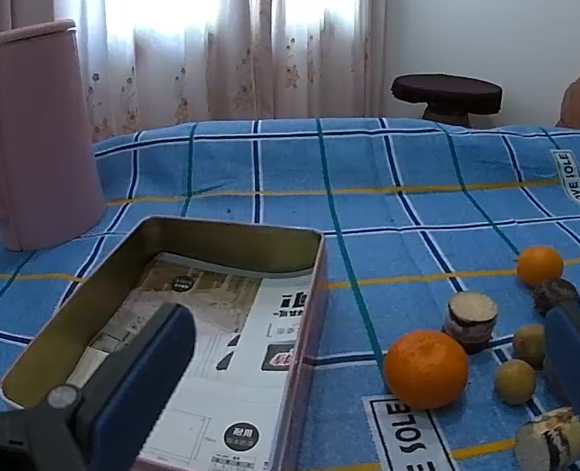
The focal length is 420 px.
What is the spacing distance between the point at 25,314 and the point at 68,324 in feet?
0.30

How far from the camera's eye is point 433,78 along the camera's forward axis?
2.18 m

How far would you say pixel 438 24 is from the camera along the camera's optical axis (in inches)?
88.41

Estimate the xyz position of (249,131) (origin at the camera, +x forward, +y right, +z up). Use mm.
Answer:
(494, -51, 123)

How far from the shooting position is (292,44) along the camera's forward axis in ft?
5.59

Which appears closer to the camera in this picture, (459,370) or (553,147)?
(459,370)

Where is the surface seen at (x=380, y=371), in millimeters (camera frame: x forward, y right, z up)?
(244, 52, -84)

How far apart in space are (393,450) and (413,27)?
2.66 meters

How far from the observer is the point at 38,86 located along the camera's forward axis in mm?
330

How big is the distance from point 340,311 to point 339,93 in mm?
2020

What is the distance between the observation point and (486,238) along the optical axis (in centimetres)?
36.6

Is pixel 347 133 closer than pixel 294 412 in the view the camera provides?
No

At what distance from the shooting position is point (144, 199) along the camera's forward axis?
0.46 meters

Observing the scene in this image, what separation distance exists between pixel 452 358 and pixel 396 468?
0.07 meters

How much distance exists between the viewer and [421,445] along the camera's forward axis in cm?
19.3

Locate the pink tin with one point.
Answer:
(298,432)

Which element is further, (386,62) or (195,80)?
(386,62)

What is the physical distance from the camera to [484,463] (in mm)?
176
